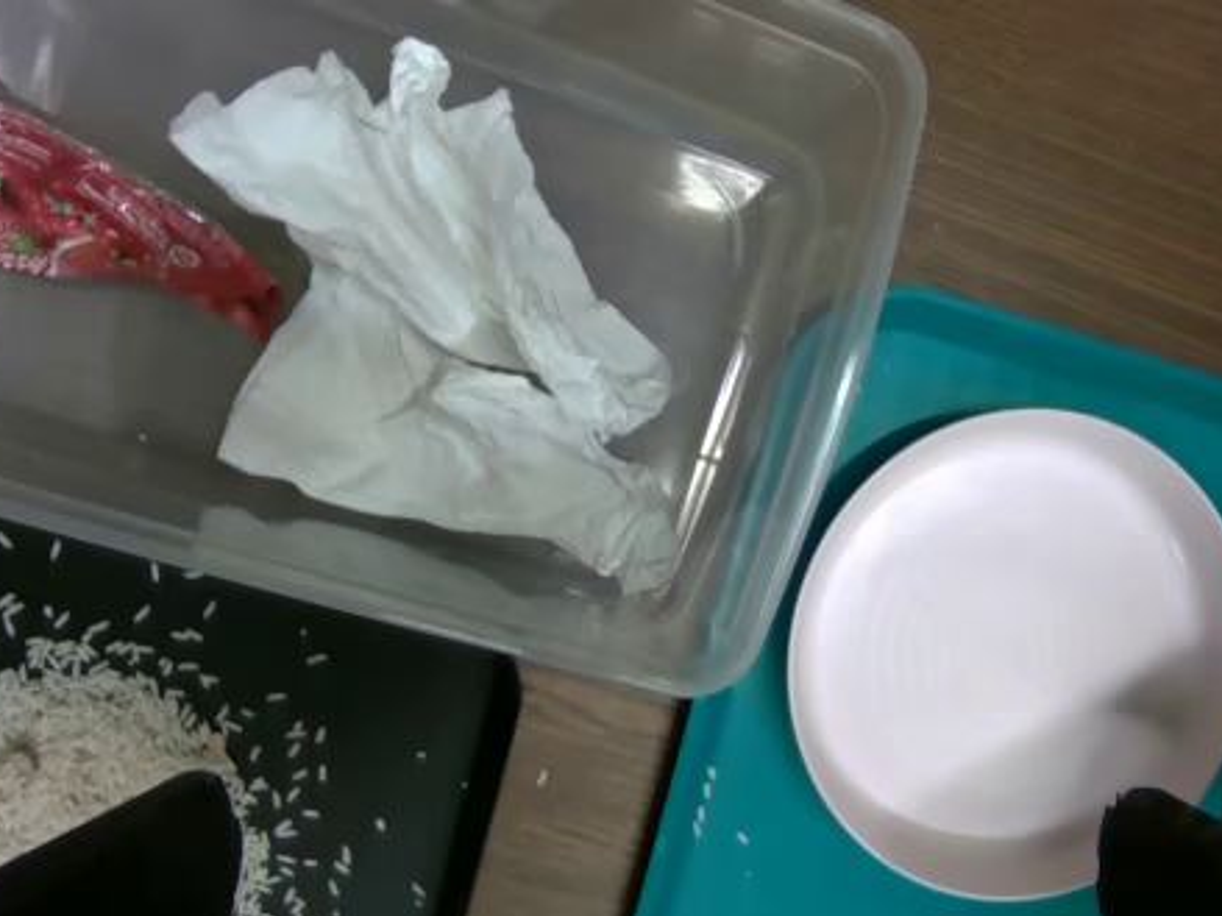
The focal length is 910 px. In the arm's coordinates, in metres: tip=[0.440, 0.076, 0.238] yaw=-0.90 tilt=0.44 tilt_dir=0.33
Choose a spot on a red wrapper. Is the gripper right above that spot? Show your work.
Red wrapper: at (32, 204)
Where the gripper would land: (568, 570)
Offset right in the image ≈ -0.168 m
Offset up in the image ≈ 0.118 m
Image right, in the arm's axes = (cos(yaw), sin(yaw)) = (cos(-0.90), sin(-0.90)) = (0.622, -0.783)
Image up, in the arm's axes = (-sin(yaw), cos(yaw)) = (0.783, 0.622)
Move = offset right × image right + offset up × image up = -0.168 × (0.622, -0.783) + 0.118 × (0.783, 0.622) = (-0.012, 0.205) m
New position = tip + move = (0.440, 0.076) + (-0.012, 0.205) = (0.428, 0.281) m
Length of the move = √((-0.012)² + 0.205²) = 0.205 m
Lined up (within 0.02 m)? 0.205 ≥ 0.02, so no
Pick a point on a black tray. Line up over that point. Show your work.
Black tray: at (396, 753)
Where the gripper would land: (568, 570)
Offset right in the image ≈ -0.063 m
Offset up in the image ≈ -0.068 m
Image right, in the arm's axes = (cos(yaw), sin(yaw)) = (cos(-0.90), sin(-0.90)) = (0.622, -0.783)
Image up, in the arm's axes = (-sin(yaw), cos(yaw)) = (0.783, 0.622)
Move = offset right × image right + offset up × image up = -0.063 × (0.622, -0.783) + (-0.068) × (0.783, 0.622) = (-0.092, 0.007) m
New position = tip + move = (0.440, 0.076) + (-0.092, 0.007) = (0.348, 0.083) m
Length of the move = √((-0.092)² + 0.007²) = 0.092 m
Lined up to begin with (within 0.02 m)? 0.092 ≥ 0.02, so no
